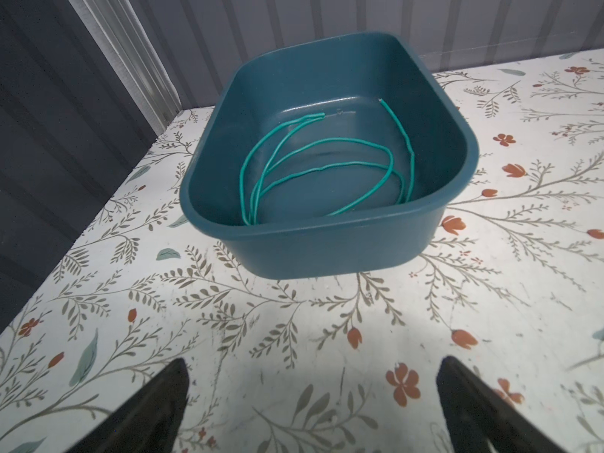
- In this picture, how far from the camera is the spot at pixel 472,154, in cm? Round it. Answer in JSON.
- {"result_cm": 12}
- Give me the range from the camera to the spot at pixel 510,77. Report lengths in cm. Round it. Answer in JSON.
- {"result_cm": 27}
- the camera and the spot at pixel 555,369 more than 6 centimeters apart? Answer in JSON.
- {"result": true}
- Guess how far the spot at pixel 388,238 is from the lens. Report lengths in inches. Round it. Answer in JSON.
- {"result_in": 5}
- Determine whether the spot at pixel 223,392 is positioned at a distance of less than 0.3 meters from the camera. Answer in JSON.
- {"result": true}
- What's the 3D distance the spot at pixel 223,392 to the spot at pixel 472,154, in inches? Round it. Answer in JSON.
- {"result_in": 7}
